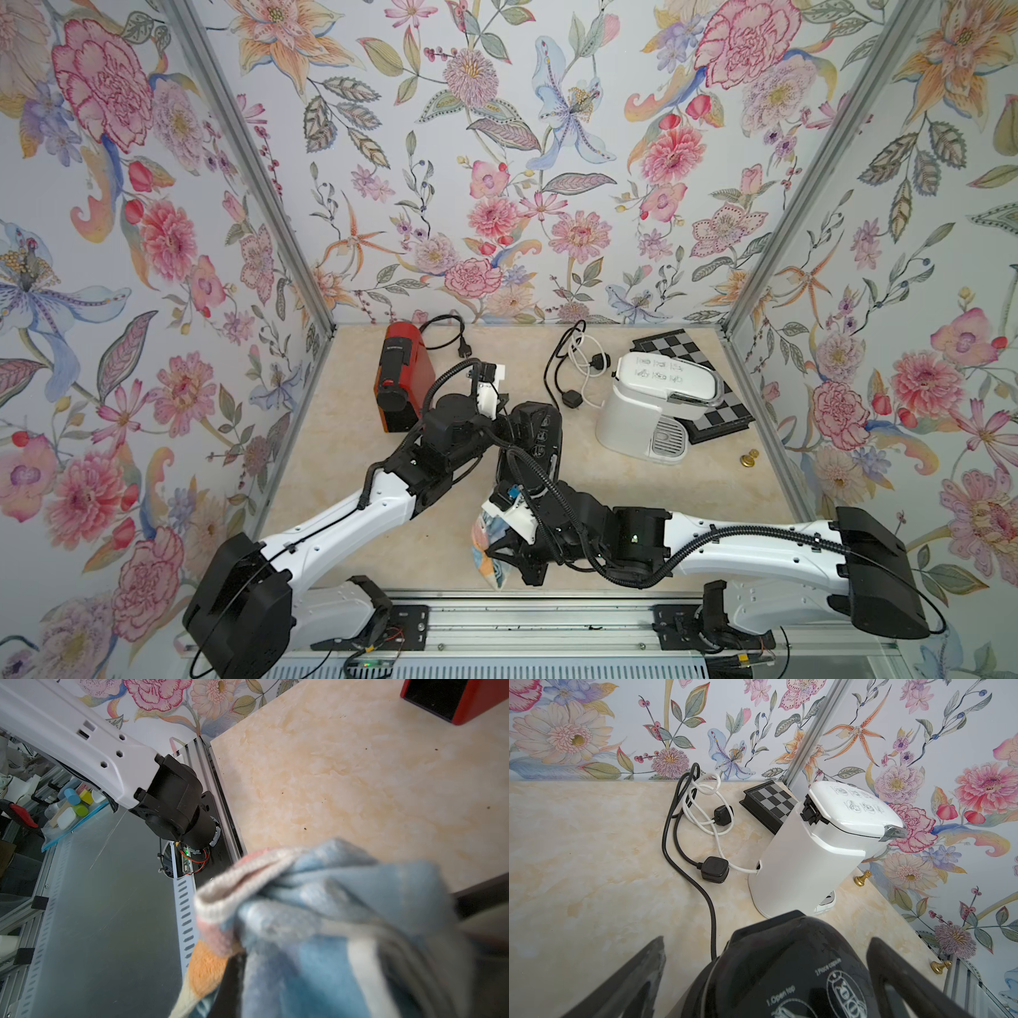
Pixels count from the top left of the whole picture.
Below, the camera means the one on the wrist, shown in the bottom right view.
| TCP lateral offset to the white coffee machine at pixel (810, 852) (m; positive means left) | -0.06 |
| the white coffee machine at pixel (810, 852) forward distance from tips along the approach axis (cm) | 19 |
